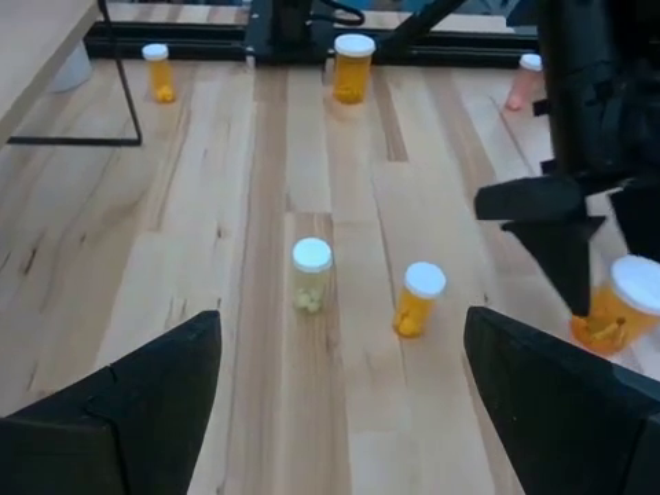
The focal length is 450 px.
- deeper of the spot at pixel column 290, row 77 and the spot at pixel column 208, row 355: spot at pixel column 290, row 77
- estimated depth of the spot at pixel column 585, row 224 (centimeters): 27
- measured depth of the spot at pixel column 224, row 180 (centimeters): 44
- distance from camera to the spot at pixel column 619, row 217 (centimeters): 35
